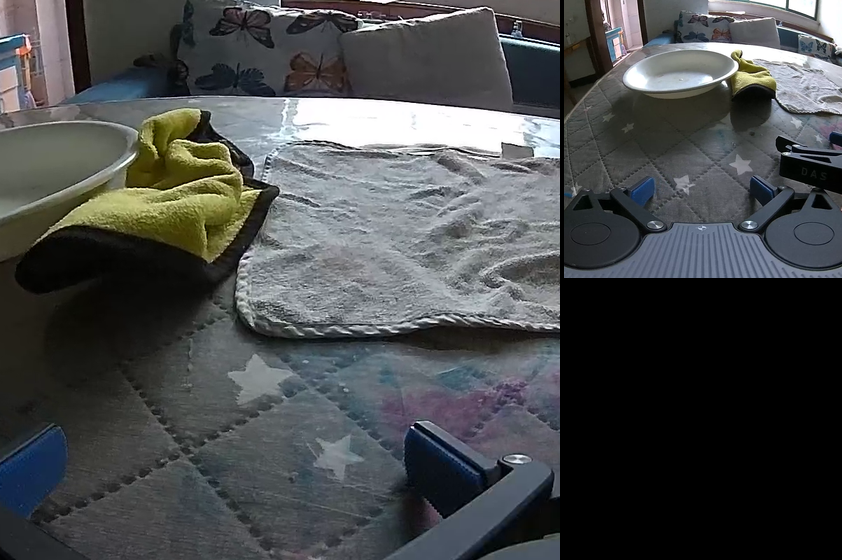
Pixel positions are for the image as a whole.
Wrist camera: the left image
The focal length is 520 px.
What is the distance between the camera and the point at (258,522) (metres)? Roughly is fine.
Roughly 0.13 m from the viewpoint.
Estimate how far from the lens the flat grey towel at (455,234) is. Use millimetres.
It's 290 mm away.
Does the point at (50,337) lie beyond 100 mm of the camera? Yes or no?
Yes.
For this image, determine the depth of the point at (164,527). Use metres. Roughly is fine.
Maybe 0.13 m.
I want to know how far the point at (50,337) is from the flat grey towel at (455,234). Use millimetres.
My estimate is 220 mm.
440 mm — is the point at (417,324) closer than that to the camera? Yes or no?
Yes.
